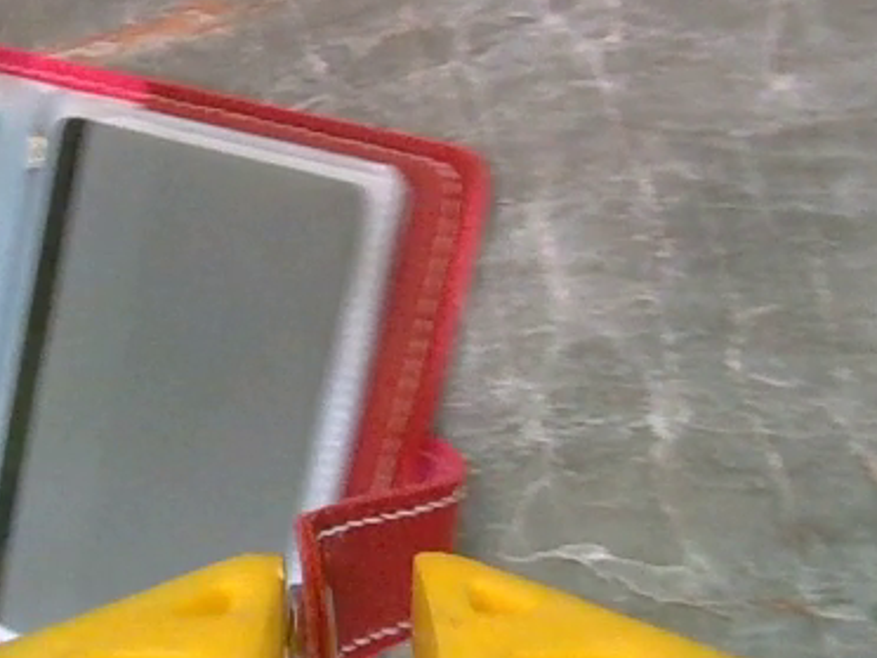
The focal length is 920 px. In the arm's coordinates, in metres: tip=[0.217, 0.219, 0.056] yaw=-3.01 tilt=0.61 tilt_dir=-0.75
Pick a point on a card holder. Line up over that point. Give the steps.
Card holder: at (27, 331)
Where the gripper would land: (455, 511)
Error right in the picture ≈ -0.072 m
Error up in the picture ≈ 0.023 m
Picture right, in the arm's axes = (cos(yaw), sin(yaw)) = (cos(-3.01), sin(-3.01)) = (-0.991, -0.131)
Picture up, in the arm's axes = (-sin(yaw), cos(yaw)) = (0.131, -0.991)
Move = error right × picture right + error up × picture up = -0.072 × (-0.991, -0.131) + 0.023 × (0.131, -0.991) = (0.074, -0.013) m
Goal = tip + move = (0.217, 0.219) + (0.074, -0.013) = (0.291, 0.206) m
Distance to move = √(0.074² + (-0.013)²) = 0.075 m
Lined up before moving (within 0.02 m)? 0.075 ≥ 0.02, so no
